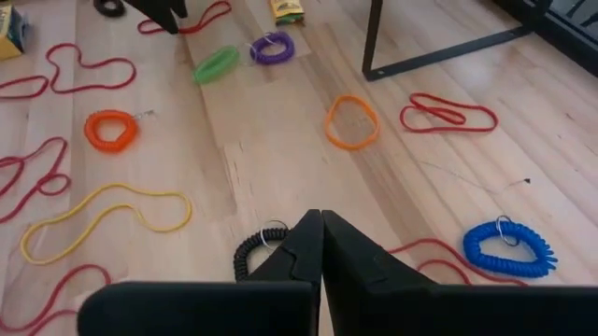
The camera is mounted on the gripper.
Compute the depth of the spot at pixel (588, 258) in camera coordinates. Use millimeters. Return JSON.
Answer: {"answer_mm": 219}
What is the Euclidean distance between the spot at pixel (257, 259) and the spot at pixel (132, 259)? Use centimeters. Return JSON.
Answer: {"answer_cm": 10.0}
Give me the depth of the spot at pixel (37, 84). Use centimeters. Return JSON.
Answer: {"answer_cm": 35.0}
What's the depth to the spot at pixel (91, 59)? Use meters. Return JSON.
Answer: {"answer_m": 0.370}
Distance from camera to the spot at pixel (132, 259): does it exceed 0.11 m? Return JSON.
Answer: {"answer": true}
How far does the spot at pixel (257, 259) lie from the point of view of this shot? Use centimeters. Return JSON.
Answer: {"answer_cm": 22.9}
